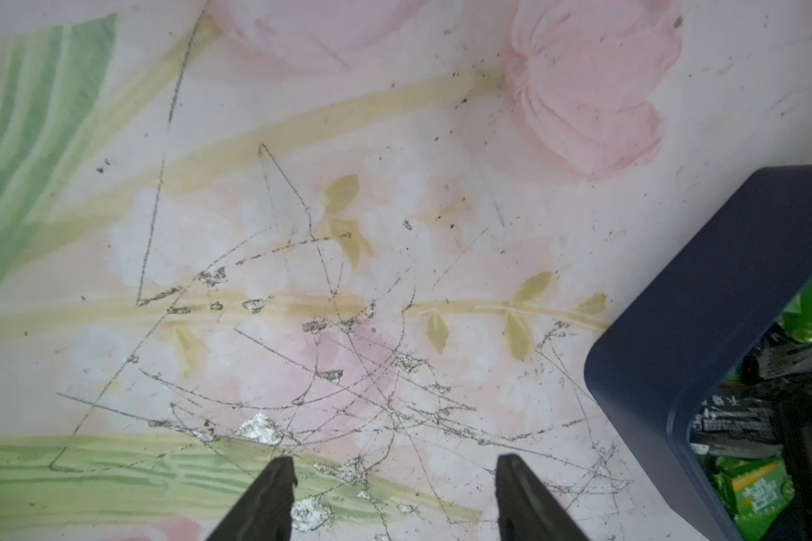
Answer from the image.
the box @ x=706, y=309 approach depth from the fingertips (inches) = 3.8
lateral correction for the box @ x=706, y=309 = right
